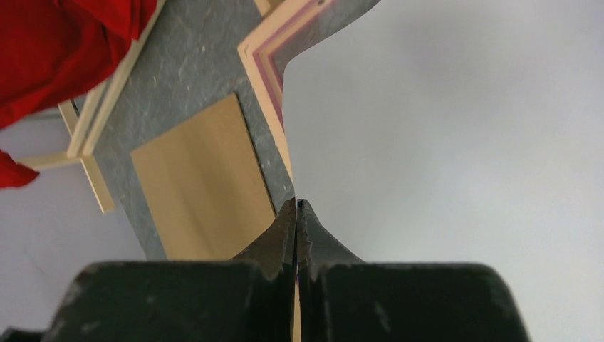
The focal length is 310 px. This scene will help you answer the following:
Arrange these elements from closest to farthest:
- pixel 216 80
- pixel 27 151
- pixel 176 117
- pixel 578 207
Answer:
pixel 578 207, pixel 216 80, pixel 176 117, pixel 27 151

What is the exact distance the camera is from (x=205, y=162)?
1.336ft

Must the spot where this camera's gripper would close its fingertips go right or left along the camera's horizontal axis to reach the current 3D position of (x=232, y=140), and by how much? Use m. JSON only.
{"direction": "left", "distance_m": 0.078}

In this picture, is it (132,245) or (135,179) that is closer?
(135,179)

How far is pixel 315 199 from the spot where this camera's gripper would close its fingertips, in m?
0.145

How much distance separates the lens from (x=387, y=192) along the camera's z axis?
0.839ft

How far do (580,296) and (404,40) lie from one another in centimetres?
20.4

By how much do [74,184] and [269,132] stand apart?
0.553 metres

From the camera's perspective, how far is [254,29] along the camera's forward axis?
30.1 centimetres

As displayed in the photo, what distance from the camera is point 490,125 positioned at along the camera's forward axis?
0.662 ft

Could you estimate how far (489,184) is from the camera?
210 millimetres

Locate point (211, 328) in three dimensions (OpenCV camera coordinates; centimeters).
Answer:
(-0.9, 1.5, 3.0)

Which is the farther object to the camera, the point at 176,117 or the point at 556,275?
the point at 176,117

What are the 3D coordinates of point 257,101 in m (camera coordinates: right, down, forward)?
(-0.045, -0.074, 0.323)

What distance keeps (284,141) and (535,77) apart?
19.0 cm

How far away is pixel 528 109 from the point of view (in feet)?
0.616

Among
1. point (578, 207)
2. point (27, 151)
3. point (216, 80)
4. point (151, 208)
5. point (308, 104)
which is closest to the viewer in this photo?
point (578, 207)

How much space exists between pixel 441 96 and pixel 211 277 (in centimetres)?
22.2

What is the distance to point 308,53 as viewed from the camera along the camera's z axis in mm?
269

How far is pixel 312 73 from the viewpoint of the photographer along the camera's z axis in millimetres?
271

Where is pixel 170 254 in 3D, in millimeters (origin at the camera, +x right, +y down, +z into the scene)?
(-229, 146, 541)

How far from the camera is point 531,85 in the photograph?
18.4 cm

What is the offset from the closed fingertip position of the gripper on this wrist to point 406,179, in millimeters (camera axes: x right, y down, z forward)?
(86, -11, 94)

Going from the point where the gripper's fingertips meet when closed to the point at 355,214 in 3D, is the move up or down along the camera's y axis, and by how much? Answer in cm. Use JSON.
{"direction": "down", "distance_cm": 2.1}

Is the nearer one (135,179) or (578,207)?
(578,207)

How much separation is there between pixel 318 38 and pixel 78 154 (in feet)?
2.028

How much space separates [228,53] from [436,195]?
252mm
